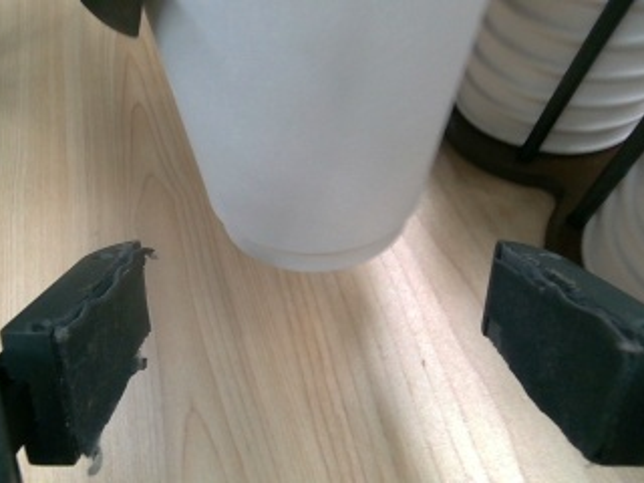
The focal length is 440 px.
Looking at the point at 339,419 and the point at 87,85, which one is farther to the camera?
the point at 87,85

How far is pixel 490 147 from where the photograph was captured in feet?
0.693

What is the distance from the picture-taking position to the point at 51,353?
5.9 centimetres

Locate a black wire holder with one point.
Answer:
[550, 159]

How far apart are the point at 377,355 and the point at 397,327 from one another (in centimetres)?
1.5

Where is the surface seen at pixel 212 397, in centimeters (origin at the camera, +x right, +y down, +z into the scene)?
(-4.4, 6.2, 17.2)

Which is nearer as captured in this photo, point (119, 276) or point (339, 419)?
point (119, 276)

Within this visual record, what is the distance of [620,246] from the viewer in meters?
0.158

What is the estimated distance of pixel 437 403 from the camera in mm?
168

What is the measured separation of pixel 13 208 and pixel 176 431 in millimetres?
157

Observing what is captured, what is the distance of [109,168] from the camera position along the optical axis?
23.3cm

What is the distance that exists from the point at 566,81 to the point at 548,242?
0.064m

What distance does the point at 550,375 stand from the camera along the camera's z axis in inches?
3.12

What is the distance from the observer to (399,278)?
7.62 inches

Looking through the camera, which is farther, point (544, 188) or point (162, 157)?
point (162, 157)

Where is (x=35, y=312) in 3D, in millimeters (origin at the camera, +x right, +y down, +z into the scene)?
(-44, 11, 63)

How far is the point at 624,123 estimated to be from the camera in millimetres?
189

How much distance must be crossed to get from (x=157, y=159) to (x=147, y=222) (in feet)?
0.133
